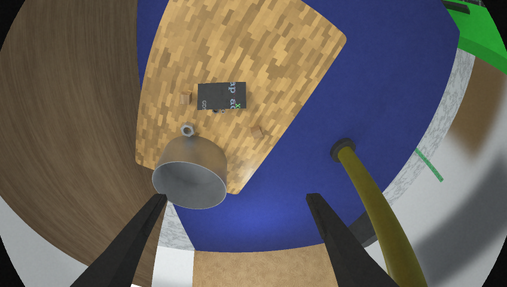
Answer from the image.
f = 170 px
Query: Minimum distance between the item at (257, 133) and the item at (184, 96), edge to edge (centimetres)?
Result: 15.8 cm
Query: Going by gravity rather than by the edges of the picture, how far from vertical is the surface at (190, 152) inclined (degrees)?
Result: 1 degree
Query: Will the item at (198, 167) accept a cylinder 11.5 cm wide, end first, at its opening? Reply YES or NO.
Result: YES
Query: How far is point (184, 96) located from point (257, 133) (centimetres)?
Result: 19.2 cm
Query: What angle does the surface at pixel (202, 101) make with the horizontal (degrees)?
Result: 35 degrees
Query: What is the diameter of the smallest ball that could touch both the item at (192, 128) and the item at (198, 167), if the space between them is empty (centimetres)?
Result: 0.6 cm
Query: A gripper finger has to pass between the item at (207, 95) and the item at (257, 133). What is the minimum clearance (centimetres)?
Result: 6.9 cm
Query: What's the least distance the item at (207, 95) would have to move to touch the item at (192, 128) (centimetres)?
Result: 5.8 cm
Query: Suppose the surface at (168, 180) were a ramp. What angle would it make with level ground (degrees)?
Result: 89 degrees
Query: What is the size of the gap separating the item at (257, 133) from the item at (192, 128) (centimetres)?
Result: 14.0 cm
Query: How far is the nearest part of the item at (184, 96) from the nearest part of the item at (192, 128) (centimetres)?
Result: 5.5 cm
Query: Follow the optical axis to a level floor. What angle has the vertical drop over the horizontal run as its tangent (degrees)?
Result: 52 degrees
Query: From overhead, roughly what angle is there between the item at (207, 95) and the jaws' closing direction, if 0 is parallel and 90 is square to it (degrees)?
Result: 2 degrees
